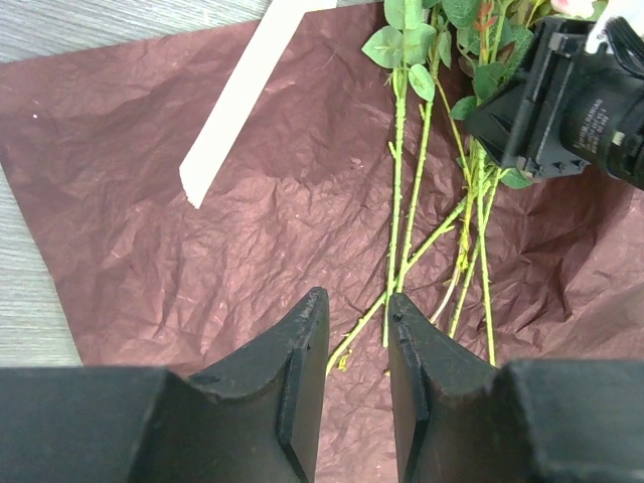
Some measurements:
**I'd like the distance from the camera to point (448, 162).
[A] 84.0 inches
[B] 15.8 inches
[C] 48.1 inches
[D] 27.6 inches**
B

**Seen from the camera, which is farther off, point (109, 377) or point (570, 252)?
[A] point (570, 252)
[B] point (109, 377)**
A

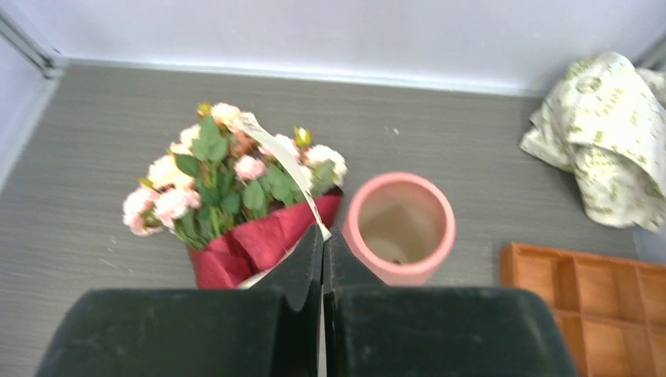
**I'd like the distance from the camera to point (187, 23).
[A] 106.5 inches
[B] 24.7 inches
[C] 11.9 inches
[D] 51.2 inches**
B

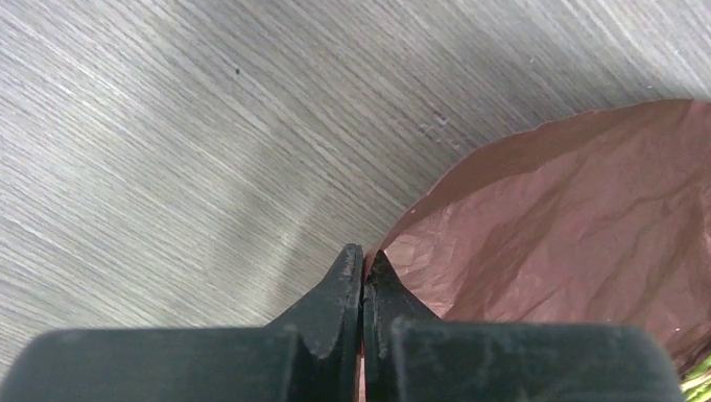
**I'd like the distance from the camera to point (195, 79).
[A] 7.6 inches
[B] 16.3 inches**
A

